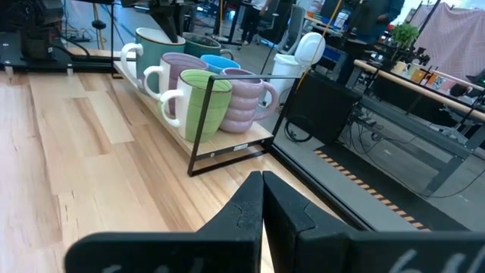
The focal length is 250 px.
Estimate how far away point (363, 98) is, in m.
2.425
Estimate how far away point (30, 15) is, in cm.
49.6
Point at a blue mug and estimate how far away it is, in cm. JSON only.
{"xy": [217, 63], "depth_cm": 52.5}
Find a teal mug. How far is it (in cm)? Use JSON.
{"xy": [154, 44], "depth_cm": 46.3}
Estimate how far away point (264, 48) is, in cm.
468.0
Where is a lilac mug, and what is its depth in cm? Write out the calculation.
Pixel: (176, 61)
Endpoints: (144, 87), (193, 56)
Size in the image = √((193 − 144)² + (87 − 56)²) = 58 px
Physical size ≈ 10.7 cm
Depth = focal length × physical size ÷ size in the image = 250 × 10.7 ÷ 58 = 46.1 cm
